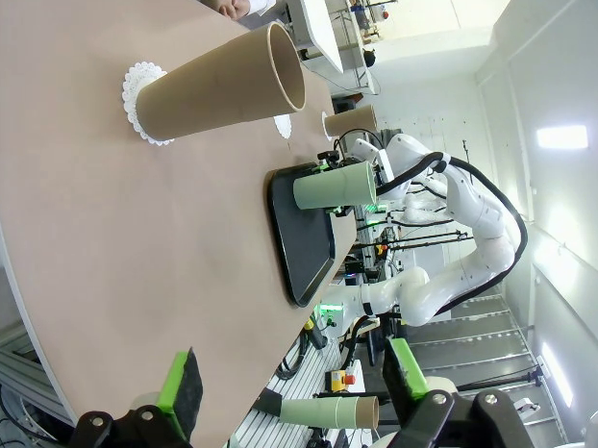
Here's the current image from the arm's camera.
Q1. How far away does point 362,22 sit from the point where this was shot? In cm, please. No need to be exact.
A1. 367 cm.

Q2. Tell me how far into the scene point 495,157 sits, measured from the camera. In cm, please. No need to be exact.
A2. Its depth is about 376 cm.

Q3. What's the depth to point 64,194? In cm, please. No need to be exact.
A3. About 23 cm from the camera.

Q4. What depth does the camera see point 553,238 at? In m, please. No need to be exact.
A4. Approximately 3.04 m.

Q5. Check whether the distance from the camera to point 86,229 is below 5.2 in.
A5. no

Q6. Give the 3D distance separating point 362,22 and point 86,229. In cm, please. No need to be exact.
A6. Around 430 cm, point to point.

